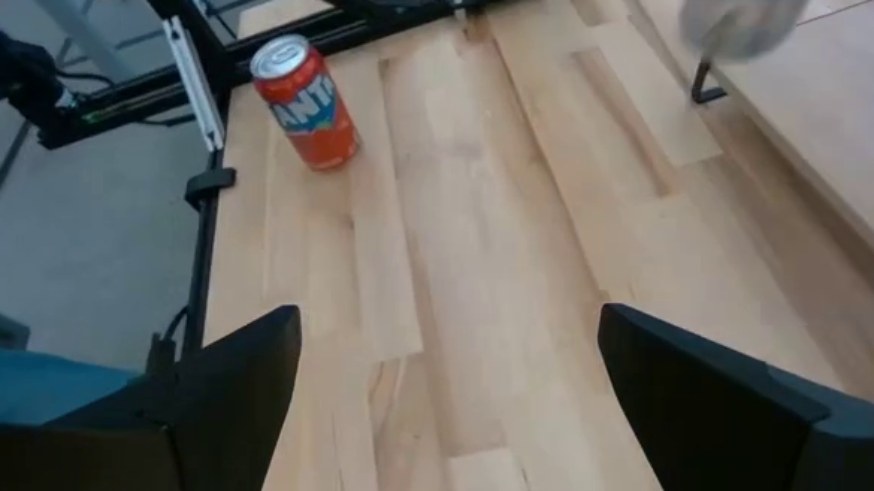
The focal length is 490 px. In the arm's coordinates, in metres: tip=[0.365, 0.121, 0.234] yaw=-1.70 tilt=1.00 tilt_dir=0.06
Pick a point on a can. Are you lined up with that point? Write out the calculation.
Can: at (296, 87)
Going straight down, the gripper lands at: (536, 484)
Error right in the picture ~ -0.151 m
Error up in the picture ~ 0.294 m
Picture right, in the arm's axes = (cos(yaw), sin(yaw)) = (cos(-1.70), sin(-1.70)) = (-0.129, -0.992)
Picture up, in the arm's axes = (-sin(yaw), cos(yaw)) = (0.992, -0.129)
Move = error right * picture right + error up * picture up = -0.151 * (-0.129, -0.992) + 0.294 * (0.992, -0.129) = (0.311, 0.112) m
Target = tip + move = (0.365, 0.121) + (0.311, 0.112) = (0.676, 0.233) m
Distance to move = sqrt(0.311**2 + 0.112**2) = 0.331 m
Lined up (within 0.02 m)? 0.331 >= 0.02, so no
